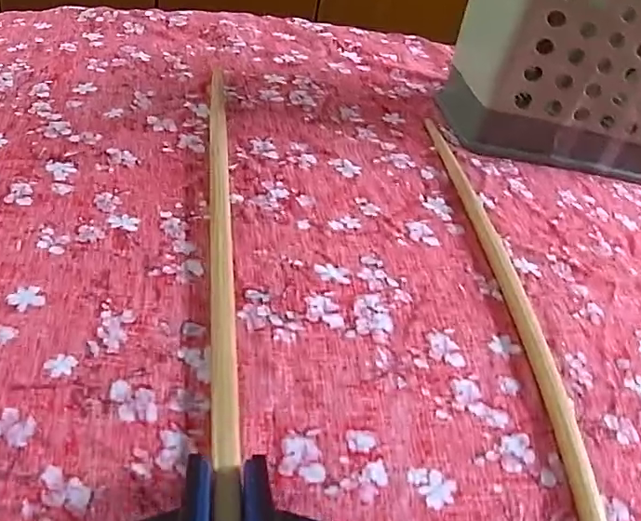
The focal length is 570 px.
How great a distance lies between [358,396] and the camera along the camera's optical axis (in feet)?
0.476

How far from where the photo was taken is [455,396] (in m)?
0.152

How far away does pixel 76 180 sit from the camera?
0.613 ft

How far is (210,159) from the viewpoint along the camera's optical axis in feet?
0.675

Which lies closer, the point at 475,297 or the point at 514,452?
the point at 514,452

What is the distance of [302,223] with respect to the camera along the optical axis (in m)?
0.193

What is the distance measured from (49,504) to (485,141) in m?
0.229

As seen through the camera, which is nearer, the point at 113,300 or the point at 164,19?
the point at 113,300

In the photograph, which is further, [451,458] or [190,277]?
[190,277]

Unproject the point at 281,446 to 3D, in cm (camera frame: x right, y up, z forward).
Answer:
(-0.9, -4.4, 13.1)

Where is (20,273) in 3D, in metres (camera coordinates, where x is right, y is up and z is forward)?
(-0.087, -0.002, 0.152)

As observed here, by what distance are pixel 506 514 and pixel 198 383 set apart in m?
0.085

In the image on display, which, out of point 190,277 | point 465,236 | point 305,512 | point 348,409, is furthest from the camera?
point 465,236

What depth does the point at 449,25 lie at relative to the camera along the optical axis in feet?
4.363

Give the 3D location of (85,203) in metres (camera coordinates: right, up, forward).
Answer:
(-0.077, 0.021, 0.179)

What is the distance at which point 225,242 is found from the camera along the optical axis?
0.565 feet

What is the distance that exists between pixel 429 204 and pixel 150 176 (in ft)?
0.339

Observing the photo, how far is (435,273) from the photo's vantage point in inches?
7.34

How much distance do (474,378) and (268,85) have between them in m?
0.169

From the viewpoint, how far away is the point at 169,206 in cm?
18.6

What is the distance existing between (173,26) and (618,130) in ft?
0.796

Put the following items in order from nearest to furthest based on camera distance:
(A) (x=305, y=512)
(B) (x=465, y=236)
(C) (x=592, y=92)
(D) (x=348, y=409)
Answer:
1. (A) (x=305, y=512)
2. (D) (x=348, y=409)
3. (B) (x=465, y=236)
4. (C) (x=592, y=92)

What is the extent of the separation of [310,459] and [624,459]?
0.098m
